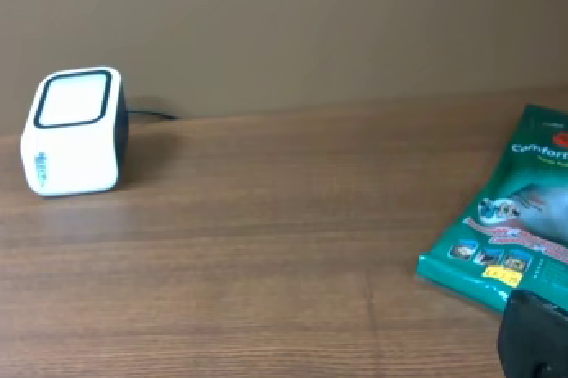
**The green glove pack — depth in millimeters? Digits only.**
377

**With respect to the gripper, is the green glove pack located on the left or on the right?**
right

